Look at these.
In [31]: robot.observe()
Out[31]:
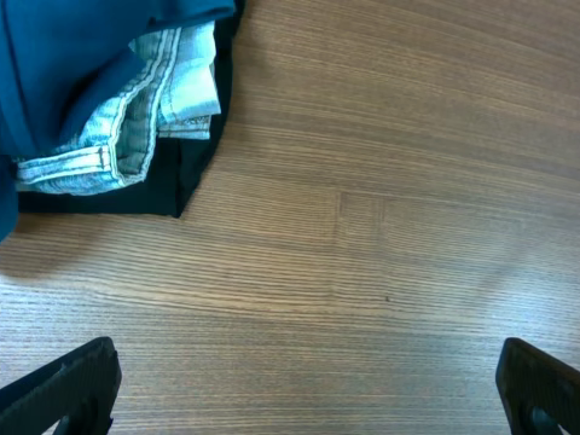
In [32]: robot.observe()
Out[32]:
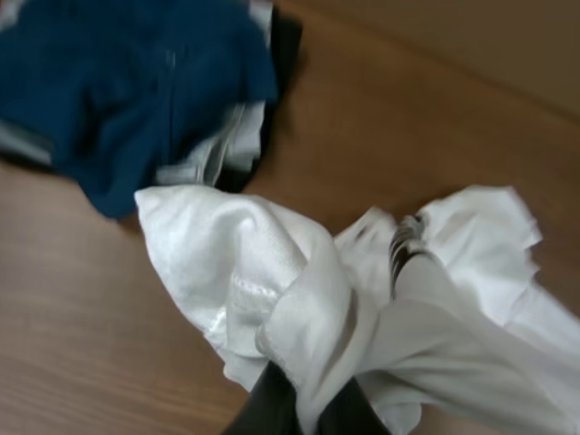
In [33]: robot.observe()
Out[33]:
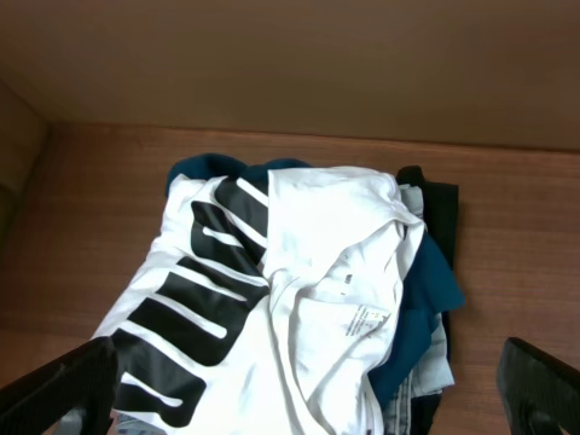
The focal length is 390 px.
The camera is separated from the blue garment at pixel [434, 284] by 0.327 metres.
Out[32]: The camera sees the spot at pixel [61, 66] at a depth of 0.338 metres.
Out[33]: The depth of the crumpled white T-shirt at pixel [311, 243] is 0.306 metres.
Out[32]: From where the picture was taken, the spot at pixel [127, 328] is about 0.400 metres away.
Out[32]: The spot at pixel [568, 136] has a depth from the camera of 0.580 metres.
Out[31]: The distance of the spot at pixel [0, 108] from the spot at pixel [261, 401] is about 0.216 metres.
